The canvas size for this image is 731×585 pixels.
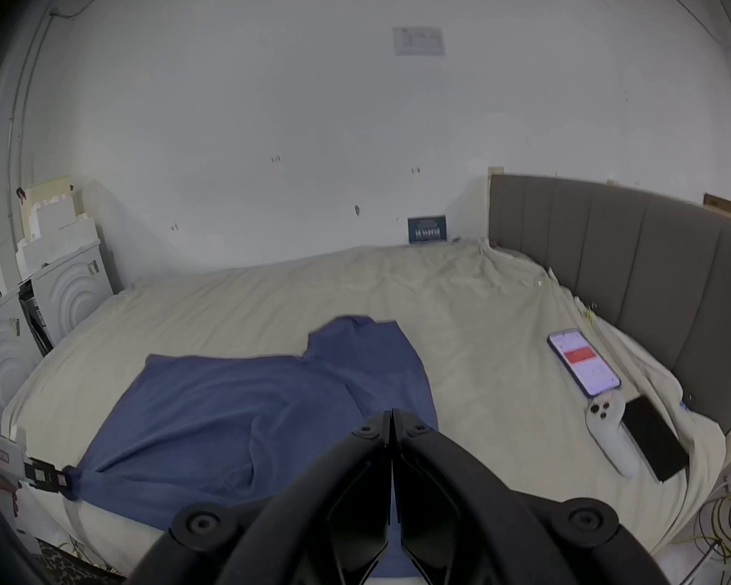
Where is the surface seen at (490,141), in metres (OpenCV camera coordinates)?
(0.545, -0.688, 1.005)

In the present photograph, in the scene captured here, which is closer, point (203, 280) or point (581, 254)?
point (581, 254)

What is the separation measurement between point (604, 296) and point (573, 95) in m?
1.248

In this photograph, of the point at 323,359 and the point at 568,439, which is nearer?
the point at 568,439

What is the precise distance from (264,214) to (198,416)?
3.229 ft

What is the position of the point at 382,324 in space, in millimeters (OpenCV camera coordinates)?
(33, 62, 525)

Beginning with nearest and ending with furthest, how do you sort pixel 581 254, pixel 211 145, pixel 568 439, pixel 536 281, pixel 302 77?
pixel 568 439 < pixel 581 254 < pixel 536 281 < pixel 302 77 < pixel 211 145

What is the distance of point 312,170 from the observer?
1.090 meters

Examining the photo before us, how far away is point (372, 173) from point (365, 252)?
13.74 inches

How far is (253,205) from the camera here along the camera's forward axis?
1.146m

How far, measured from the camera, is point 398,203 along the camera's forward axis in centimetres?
114.3

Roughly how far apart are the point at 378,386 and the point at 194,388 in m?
0.366

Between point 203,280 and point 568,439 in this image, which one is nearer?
point 568,439

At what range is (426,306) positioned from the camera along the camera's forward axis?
24.41 inches

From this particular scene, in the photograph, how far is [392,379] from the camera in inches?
16.42

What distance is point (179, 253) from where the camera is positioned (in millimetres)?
1238

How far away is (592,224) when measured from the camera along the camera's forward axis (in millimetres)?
429

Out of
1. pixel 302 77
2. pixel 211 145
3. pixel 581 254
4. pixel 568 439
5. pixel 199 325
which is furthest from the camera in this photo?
pixel 211 145

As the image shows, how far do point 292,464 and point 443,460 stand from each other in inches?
12.51

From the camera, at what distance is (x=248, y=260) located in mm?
1254

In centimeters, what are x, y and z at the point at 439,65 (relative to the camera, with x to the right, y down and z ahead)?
(29.0, -99.9, 87.1)

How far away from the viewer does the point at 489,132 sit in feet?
3.240

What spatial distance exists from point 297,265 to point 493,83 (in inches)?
47.26
